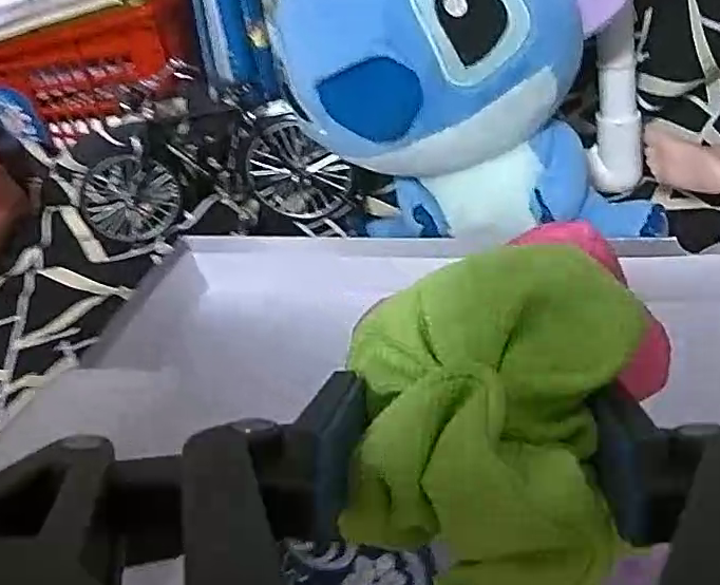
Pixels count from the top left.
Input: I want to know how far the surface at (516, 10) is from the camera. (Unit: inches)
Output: 11.3 in.
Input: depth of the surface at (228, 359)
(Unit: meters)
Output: 0.371 m.
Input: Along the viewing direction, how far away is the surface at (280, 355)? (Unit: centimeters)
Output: 36.4 cm.
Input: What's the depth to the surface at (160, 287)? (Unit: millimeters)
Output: 391 mm.
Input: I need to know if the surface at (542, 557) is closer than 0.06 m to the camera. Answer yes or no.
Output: No.
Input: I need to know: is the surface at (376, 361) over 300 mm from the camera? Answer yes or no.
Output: No.
